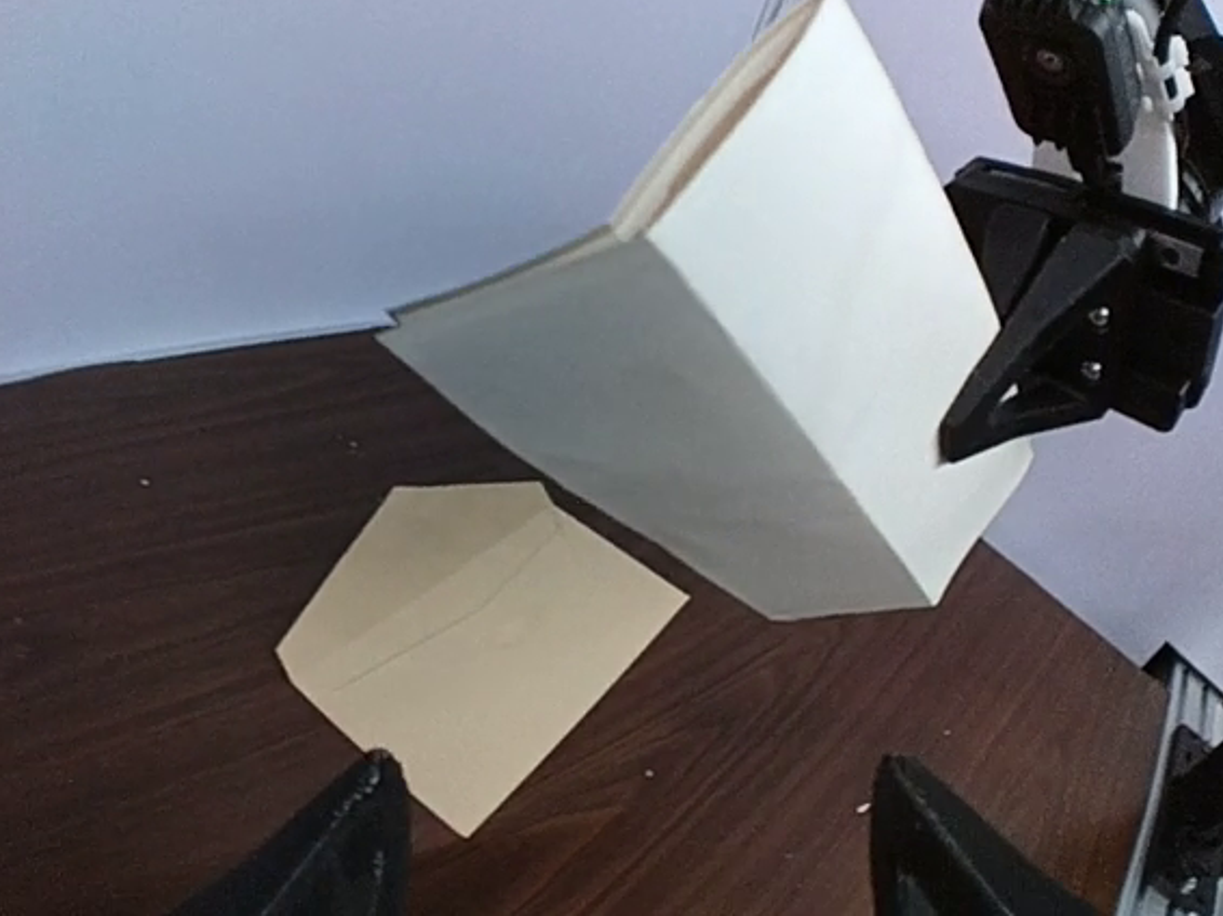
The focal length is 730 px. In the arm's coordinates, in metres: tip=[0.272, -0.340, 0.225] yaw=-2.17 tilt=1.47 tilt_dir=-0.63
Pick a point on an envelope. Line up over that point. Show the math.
Envelope: at (476, 618)
Where the gripper would land: below the picture
Gap right in the picture ≈ -0.029 m
Gap up in the picture ≈ 0.218 m
Picture right, in the arm's axes = (cos(yaw), sin(yaw)) = (cos(-2.17), sin(-2.17)) = (-0.564, -0.826)
Picture up, in the arm's axes = (-sin(yaw), cos(yaw)) = (0.826, -0.564)
Move = gap right × picture right + gap up × picture up = -0.029 × (-0.564, -0.826) + 0.218 × (0.826, -0.564) = (0.196, -0.099) m
New position = tip + move = (0.272, -0.340) + (0.196, -0.099) = (0.468, -0.439) m
Length of the move = √(0.196² + (-0.099)²) = 0.220 m
Lined up before the move (within 0.02 m)? 0.220 ≥ 0.02, so no
